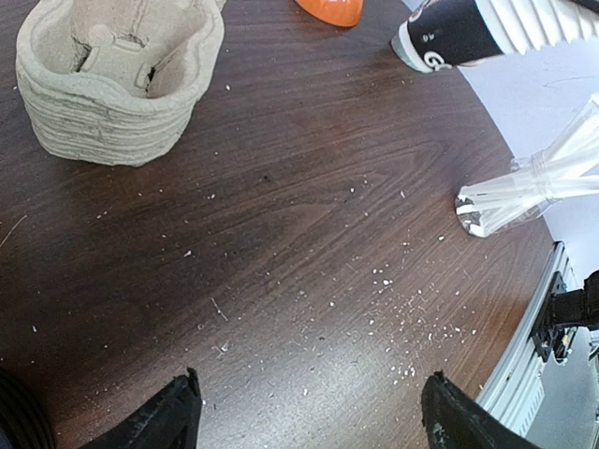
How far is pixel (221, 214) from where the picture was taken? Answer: 22.7 cm
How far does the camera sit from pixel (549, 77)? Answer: 44.0 cm
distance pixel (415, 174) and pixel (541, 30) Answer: 21.1 cm
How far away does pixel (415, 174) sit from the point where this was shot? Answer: 34.5 cm
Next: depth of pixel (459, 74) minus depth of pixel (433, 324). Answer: 23.7 cm
